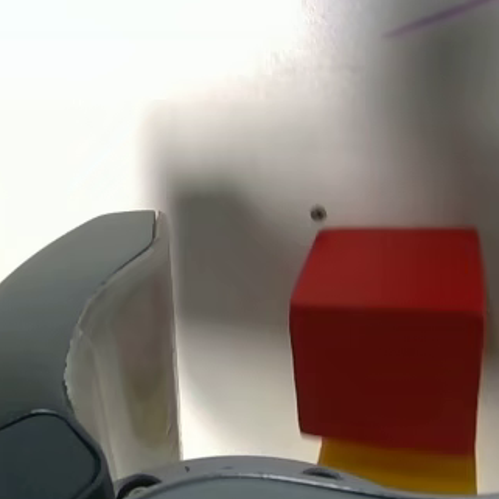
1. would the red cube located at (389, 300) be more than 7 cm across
no
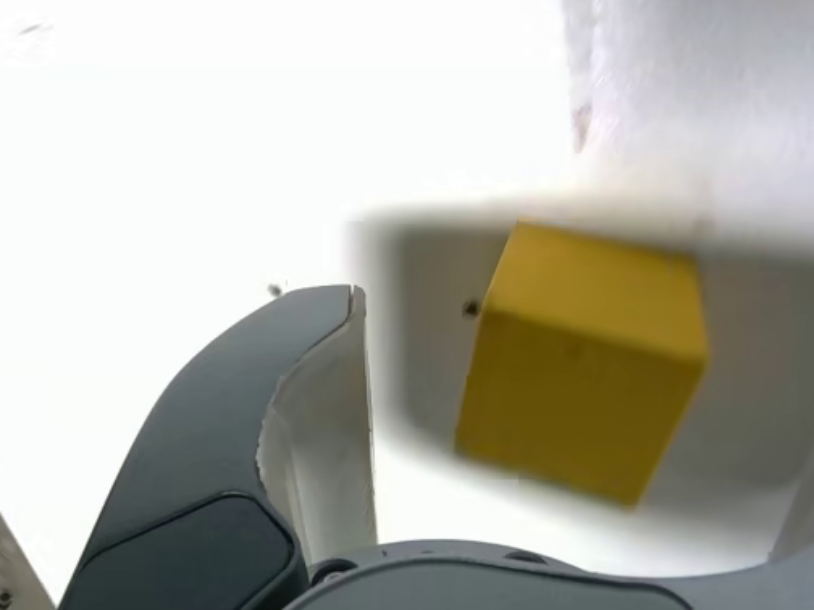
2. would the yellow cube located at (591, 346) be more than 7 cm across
no
